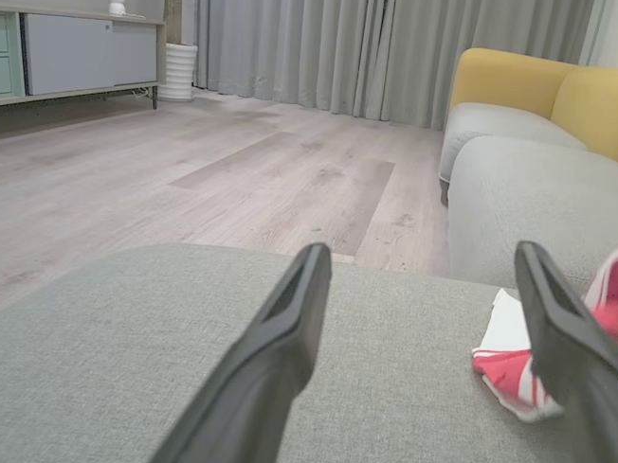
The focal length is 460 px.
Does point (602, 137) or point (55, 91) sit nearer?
point (602, 137)

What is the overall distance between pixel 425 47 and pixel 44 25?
236.3 cm

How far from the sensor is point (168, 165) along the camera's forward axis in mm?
1941

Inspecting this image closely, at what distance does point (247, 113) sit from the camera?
3.167 m

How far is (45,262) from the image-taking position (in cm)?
118.8

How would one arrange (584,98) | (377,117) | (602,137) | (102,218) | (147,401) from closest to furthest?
(147,401)
(102,218)
(602,137)
(584,98)
(377,117)

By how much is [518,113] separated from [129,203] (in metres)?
1.884

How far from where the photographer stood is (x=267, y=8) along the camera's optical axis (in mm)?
3552

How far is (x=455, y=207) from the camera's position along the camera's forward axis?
1192 millimetres

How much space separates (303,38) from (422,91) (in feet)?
3.194

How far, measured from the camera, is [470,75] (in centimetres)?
259.7

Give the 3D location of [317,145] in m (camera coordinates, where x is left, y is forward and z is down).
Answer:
(-0.048, 2.537, -0.462)

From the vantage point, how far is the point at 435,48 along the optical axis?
10.931 ft

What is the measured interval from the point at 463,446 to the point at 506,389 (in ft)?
0.150

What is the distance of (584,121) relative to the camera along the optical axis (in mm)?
1885

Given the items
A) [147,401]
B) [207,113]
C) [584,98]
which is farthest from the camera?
[207,113]

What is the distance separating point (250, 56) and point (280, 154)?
1736 millimetres

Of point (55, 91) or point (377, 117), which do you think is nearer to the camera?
point (55, 91)

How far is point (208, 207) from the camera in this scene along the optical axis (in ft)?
5.189

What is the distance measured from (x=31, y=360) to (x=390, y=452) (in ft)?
0.754

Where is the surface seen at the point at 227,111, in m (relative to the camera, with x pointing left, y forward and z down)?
(0.501, 3.143, -0.772)

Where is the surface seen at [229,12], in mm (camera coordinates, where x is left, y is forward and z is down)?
(576, 3623, -1635)

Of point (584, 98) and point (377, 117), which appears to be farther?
point (377, 117)
